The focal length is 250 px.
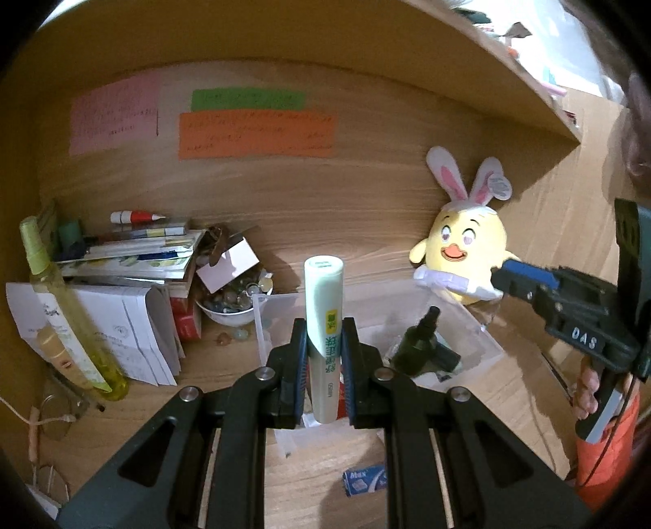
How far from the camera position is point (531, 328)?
1.087ft

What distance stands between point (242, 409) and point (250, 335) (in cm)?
27.5

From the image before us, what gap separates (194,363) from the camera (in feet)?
0.855

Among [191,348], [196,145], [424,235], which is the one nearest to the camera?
[196,145]

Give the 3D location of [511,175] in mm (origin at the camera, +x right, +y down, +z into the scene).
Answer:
(345, -163, 347)

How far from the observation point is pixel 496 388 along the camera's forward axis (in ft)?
0.838

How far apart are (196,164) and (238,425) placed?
0.310 m

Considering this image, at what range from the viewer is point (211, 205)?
306 mm

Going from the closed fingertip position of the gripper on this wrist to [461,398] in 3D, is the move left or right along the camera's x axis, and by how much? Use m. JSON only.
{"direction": "right", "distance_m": 0.042}

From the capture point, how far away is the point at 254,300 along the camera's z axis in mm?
263

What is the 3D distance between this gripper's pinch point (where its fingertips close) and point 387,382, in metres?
0.062

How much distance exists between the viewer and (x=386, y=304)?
1.119 feet

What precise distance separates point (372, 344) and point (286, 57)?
0.392 meters

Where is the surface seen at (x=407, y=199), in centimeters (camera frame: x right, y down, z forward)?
(14.5, -11.2, 41.5)

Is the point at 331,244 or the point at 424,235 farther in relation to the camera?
the point at 424,235

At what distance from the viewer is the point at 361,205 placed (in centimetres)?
39.0

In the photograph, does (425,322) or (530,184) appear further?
(530,184)

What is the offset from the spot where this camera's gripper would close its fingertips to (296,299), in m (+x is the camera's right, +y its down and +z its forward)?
(-0.033, 0.007, 0.154)

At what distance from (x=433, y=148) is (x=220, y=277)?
38.1 centimetres

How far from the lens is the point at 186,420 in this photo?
0.168 ft

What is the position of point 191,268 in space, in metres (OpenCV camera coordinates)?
(-0.153, 0.006, 0.257)

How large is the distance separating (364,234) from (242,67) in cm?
32.1

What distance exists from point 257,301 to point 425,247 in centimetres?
33.2

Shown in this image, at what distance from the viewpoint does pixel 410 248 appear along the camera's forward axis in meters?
0.478

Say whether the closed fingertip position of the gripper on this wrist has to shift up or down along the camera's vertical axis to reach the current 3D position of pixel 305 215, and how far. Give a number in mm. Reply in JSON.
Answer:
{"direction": "up", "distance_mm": 106}

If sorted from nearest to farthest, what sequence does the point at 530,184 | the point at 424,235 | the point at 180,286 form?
the point at 180,286, the point at 530,184, the point at 424,235

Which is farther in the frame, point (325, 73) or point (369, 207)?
point (369, 207)
